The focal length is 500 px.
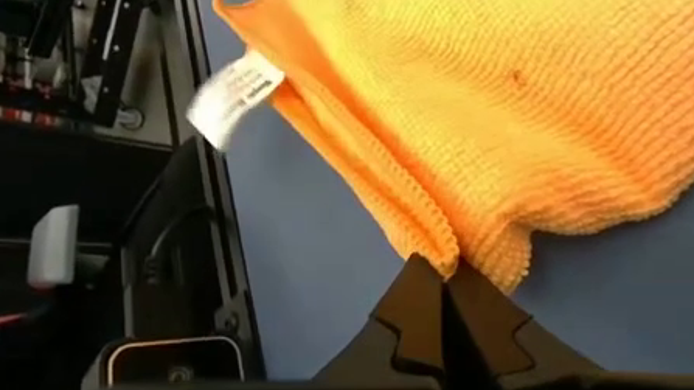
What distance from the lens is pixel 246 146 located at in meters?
0.220

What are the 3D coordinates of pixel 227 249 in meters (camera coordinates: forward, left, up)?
(0.212, 0.049, -0.023)

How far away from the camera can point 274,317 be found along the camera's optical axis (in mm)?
184

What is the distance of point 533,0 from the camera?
4.57 inches

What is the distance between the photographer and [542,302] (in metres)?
0.113

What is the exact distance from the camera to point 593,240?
106 millimetres

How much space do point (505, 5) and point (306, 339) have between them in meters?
0.119

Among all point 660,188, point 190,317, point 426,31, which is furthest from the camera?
point 190,317

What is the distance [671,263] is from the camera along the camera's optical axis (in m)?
0.094

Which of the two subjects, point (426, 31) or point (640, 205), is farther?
point (426, 31)

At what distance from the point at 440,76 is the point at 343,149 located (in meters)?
0.033

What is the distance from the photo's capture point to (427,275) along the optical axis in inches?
3.58

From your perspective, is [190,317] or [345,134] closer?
[345,134]

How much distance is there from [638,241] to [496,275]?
0.030m

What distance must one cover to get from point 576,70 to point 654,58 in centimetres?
1.5

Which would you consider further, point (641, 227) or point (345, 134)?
point (345, 134)

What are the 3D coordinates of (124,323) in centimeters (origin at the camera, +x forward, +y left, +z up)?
(17.9, 7.7, -4.5)

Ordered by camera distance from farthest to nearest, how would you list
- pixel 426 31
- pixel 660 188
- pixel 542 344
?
pixel 426 31
pixel 660 188
pixel 542 344

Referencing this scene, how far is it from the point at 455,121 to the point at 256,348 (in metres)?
0.116

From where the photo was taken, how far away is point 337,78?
0.153 meters

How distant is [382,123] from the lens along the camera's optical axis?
0.438ft

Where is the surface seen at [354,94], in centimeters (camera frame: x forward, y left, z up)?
(14.5, -0.2, 2.9)
